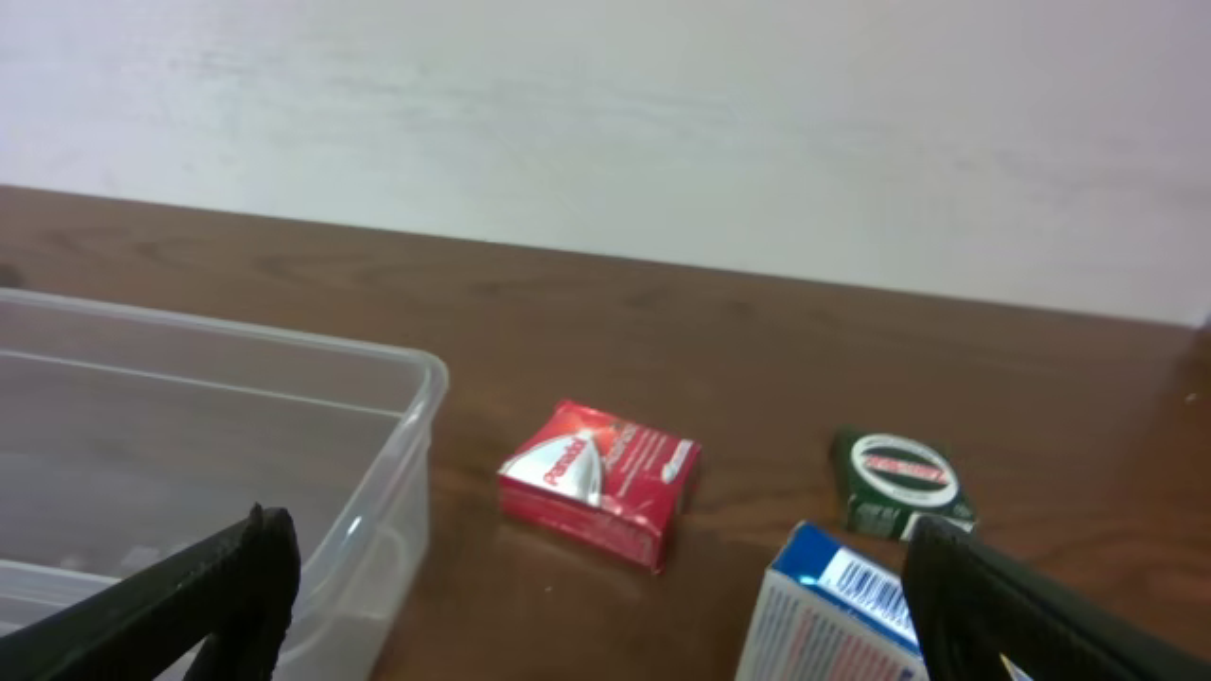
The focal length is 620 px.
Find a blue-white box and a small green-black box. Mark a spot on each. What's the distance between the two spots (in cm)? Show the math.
Blue-white box: at (844, 606), depth ~ 18.4 cm
Small green-black box: at (905, 481), depth ~ 32.5 cm
Difference in the image plane ~ 8.9 cm
Depth difference = 32.5 - 18.4 = 14.1 cm
Distance = sqrt(difference in the image plane**2 + depth difference**2) = sqrt(8.9**2 + 14.1**2) = 16.7 cm
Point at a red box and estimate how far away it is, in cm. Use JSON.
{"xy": [596, 479], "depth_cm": 29.8}
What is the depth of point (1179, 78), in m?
0.486
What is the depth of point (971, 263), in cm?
57.4
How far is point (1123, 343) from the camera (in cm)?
54.8
